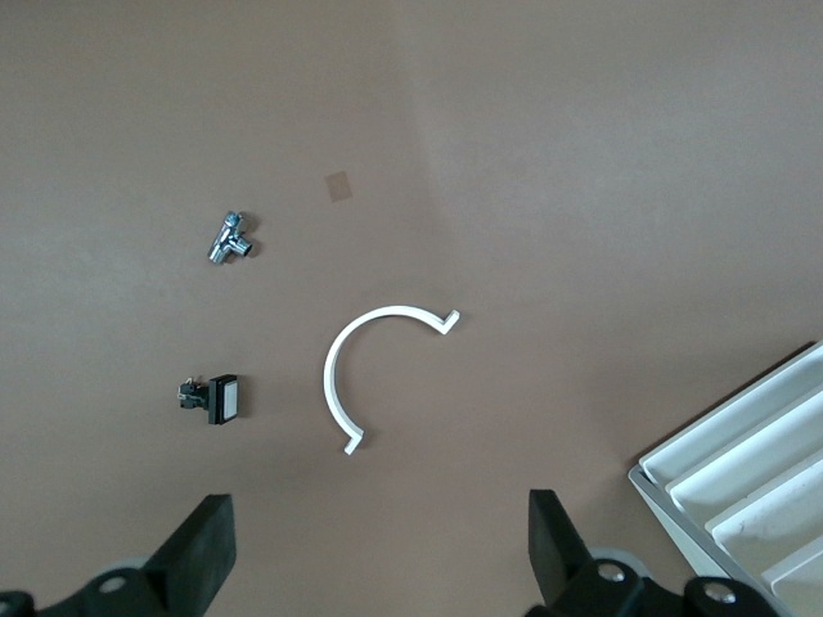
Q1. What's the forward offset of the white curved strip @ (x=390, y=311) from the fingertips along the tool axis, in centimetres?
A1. 39.2

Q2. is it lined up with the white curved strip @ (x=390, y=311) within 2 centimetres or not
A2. Nope

